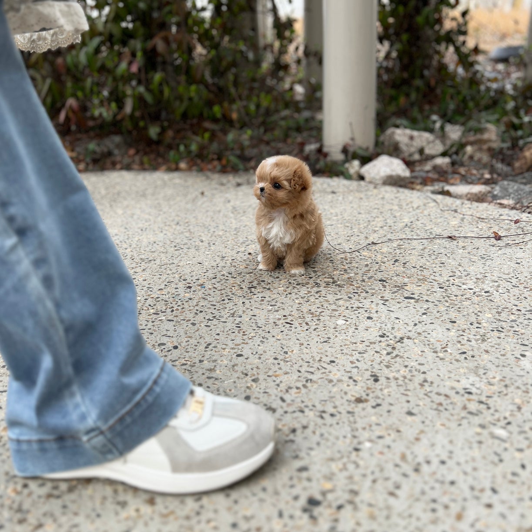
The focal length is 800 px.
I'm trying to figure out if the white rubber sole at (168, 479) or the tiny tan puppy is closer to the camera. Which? Looking at the white rubber sole at (168, 479) and the tiny tan puppy, the camera sits closer to the white rubber sole.
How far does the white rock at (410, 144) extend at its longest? The true length of the white rock at (410, 144), not its pixel size, is 6.7 in.
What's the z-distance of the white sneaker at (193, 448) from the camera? The camera is separated from the white sneaker at (193, 448) by 31.5 in.
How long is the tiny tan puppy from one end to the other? The actual length of the tiny tan puppy is close to 7.2 in.
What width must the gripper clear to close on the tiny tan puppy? The physical width of the tiny tan puppy comes out to 3.9 in.
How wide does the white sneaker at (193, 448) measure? A gripper closing on the white sneaker at (193, 448) needs an opening of about 3.9 in.
